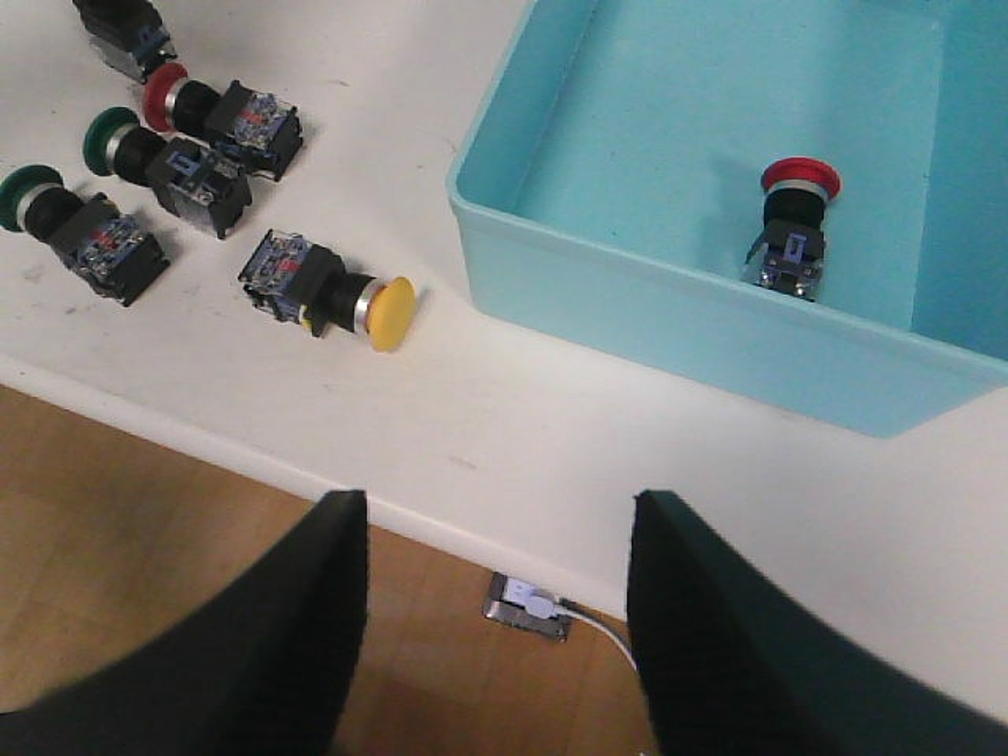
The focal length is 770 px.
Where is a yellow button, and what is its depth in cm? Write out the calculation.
Position in the image: (394, 306)
Opposite edges: (375, 347), (406, 279)
Size in the image = √((406 - 375)² + (347 - 279)²) = 75 px
True size ≈ 3.7 cm
Distance = focal length × true size / size in the image = 770 × 3.7 / 75 = 38.0 cm
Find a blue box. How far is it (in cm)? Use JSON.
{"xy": [635, 118], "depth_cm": 45.3}
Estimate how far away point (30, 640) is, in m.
1.05
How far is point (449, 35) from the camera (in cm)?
48.1
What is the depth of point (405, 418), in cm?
37.7
